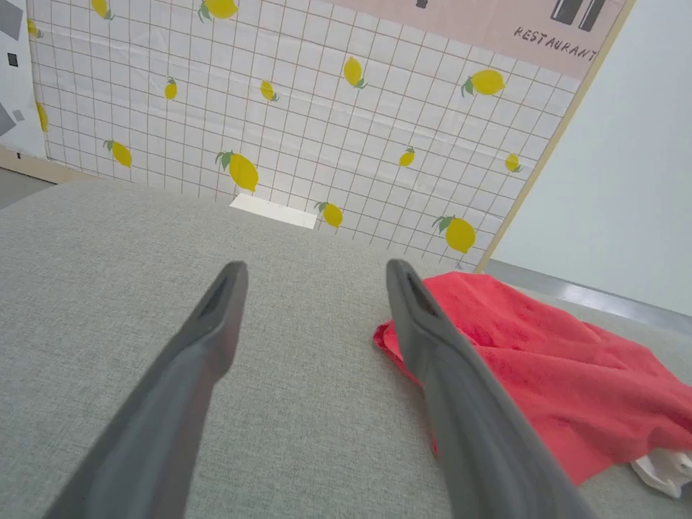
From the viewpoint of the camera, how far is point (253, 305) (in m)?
0.273

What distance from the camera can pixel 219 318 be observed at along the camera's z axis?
82 mm

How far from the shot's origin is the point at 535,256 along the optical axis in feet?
3.932

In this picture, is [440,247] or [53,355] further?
[440,247]

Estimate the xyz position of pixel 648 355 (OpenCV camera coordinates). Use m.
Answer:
(0.246, 0.078, 0.309)

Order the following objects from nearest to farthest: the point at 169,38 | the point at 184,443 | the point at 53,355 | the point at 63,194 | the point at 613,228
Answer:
the point at 184,443 → the point at 53,355 → the point at 63,194 → the point at 169,38 → the point at 613,228

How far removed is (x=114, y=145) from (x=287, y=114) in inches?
19.07

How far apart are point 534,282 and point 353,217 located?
687 mm

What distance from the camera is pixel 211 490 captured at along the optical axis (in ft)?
0.543

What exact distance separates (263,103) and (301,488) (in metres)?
0.801

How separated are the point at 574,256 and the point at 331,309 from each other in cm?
115.4

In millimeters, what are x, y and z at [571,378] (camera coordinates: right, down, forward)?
(154, 82, 259)

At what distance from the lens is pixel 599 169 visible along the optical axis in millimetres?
1037

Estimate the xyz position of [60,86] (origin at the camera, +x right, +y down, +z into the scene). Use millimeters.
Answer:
(-719, -440, 773)

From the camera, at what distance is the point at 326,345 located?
0.860 feet

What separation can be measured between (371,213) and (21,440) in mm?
840

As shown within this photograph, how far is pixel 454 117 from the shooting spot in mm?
803

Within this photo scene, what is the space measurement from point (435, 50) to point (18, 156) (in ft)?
3.798

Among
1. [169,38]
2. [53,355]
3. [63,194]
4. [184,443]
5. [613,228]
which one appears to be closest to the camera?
[184,443]

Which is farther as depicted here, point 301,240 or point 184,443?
point 301,240

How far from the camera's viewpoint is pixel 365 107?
0.796 m

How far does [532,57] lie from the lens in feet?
2.426

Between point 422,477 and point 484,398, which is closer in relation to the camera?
point 484,398
